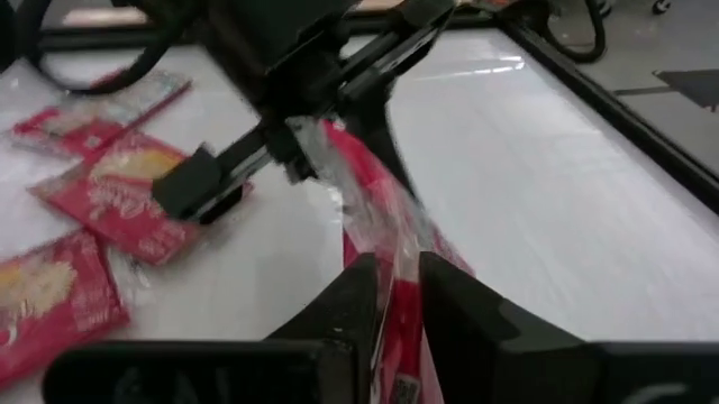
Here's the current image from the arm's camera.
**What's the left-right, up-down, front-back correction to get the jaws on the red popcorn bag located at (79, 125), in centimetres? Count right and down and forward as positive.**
-29.5, -0.4, 27.2

